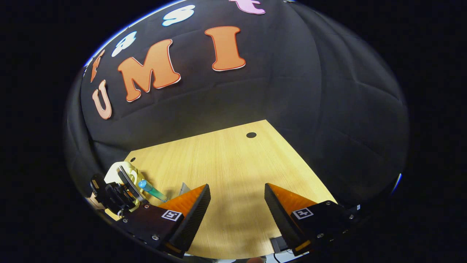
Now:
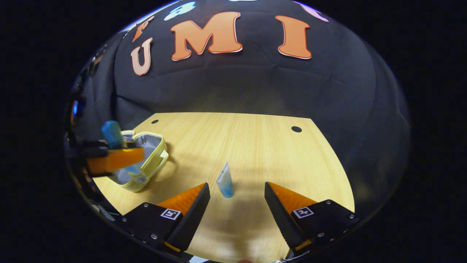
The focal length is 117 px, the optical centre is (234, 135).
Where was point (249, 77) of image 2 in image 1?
[194, 102]
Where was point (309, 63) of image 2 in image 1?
[246, 70]
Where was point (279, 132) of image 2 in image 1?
[235, 142]
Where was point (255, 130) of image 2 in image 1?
[214, 146]
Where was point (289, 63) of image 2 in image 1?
[227, 77]
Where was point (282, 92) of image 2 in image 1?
[228, 106]
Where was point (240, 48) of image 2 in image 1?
[179, 77]
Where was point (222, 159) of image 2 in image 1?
[190, 179]
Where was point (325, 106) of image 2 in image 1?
[276, 104]
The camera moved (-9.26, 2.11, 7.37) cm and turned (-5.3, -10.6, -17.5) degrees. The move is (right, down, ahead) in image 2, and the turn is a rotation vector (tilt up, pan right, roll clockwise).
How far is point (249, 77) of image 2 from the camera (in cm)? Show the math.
Same point in image 1: (194, 102)
Lens distortion: too large to triangulate
Depth by eye ≈ 47.0 cm
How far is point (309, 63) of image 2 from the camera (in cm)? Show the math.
Same point in image 1: (246, 70)
Lens distortion: too large to triangulate
Depth by eye ≈ 34.3 cm
